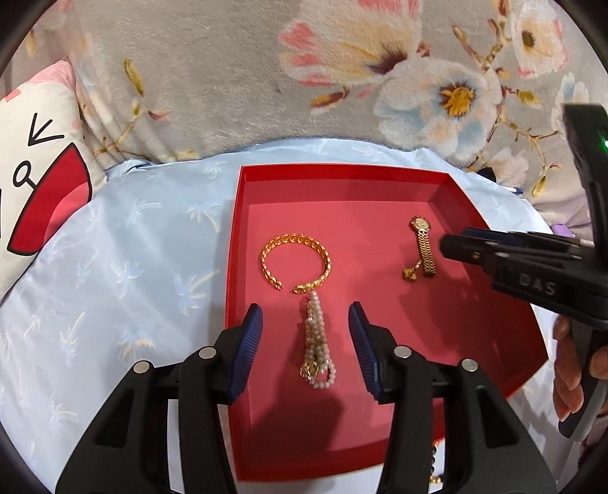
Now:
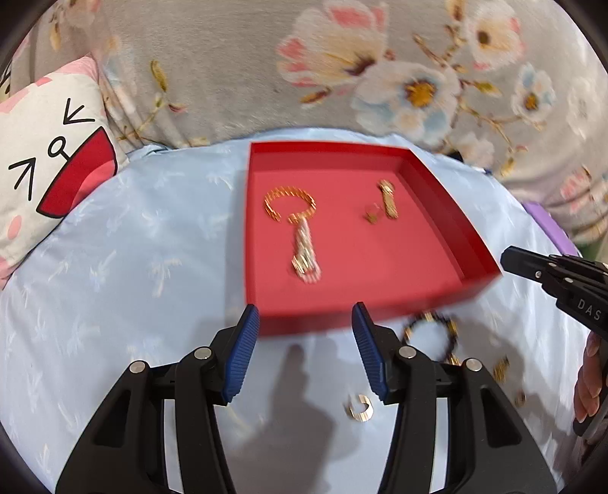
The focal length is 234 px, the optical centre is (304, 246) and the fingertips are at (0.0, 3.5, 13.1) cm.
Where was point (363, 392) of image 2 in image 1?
out of view
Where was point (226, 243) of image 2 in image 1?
[209, 317]
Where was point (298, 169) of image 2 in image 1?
[306, 200]
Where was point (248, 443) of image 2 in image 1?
out of view
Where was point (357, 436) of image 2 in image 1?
out of view
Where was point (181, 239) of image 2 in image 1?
[155, 306]
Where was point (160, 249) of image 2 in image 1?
[129, 321]
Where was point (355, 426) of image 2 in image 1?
out of view
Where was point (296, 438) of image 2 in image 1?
out of view
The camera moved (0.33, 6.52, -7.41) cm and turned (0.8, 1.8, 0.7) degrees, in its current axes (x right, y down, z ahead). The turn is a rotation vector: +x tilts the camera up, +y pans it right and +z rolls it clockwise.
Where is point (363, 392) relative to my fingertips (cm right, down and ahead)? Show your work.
Match in image 1: out of view, so can't triangulate
Depth: about 14.5 cm
Right of the camera: about 4.4 cm
Down from the camera: about 10.8 cm
From the fingertips = (right, down, depth) - fingertips = (4.4, 10.8, 14.5) - (0.0, 3.5, 13.1) = (4.4, 7.3, 1.4) cm
Between the fingers? no
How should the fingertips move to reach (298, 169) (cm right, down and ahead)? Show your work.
Match in image 1: (306, 200)
Lens distortion: too large to triangulate
Depth: about 32.6 cm
Right of the camera: about -0.9 cm
Down from the camera: about -11.2 cm
From the fingertips = (right, down, depth) - fingertips = (-0.9, -11.2, 32.6) - (0.0, 3.5, 13.1) = (-0.9, -14.7, 19.5) cm
Between the fingers? no
